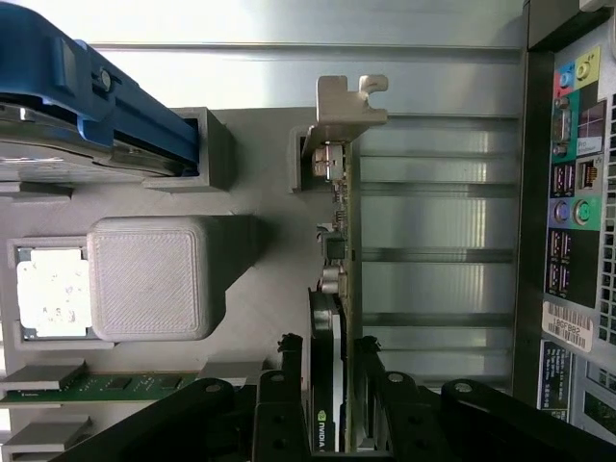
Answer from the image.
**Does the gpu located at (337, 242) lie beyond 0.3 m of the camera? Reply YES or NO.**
NO

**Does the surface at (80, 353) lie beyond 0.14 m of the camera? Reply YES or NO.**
YES

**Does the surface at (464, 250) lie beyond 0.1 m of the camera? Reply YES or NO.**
YES

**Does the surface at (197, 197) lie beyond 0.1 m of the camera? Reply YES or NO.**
YES

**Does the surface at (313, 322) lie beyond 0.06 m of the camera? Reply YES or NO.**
YES

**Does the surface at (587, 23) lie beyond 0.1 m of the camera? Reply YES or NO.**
YES

